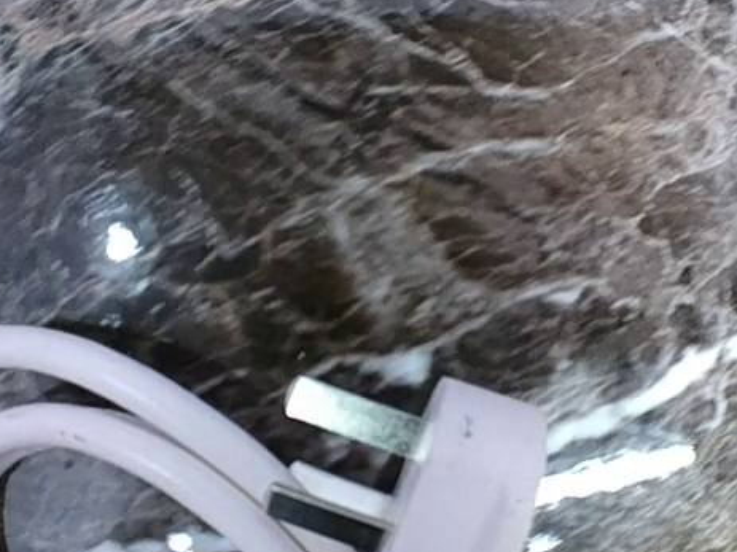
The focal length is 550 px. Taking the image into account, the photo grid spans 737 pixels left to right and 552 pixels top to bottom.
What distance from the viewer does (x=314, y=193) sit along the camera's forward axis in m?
0.093

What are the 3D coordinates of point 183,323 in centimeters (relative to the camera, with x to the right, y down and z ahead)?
(-3.2, 0.8, 9.1)

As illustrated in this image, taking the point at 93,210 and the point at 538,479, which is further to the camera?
the point at 93,210

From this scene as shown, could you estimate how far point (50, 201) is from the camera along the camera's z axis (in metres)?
0.089

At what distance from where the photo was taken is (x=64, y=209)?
0.089 metres

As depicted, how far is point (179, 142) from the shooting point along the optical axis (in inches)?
3.58

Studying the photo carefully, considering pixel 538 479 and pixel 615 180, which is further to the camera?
pixel 615 180

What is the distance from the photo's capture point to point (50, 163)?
0.089 m

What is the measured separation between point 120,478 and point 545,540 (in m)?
0.084

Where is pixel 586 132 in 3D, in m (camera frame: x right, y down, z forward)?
(0.042, -0.028, 0.097)

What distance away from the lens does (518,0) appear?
9.6 centimetres

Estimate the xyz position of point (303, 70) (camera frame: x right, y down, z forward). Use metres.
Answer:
(-0.012, -0.037, 0.092)

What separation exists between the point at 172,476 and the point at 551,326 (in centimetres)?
7.0

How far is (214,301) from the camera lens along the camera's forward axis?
0.092 metres

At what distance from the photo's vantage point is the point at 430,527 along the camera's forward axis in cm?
6.4

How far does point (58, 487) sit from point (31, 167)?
6.2 centimetres

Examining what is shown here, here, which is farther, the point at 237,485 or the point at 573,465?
the point at 573,465

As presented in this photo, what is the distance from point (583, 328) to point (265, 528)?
0.067 meters

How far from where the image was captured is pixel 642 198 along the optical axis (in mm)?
98

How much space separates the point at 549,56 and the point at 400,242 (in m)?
0.047

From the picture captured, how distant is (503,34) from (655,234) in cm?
4.9
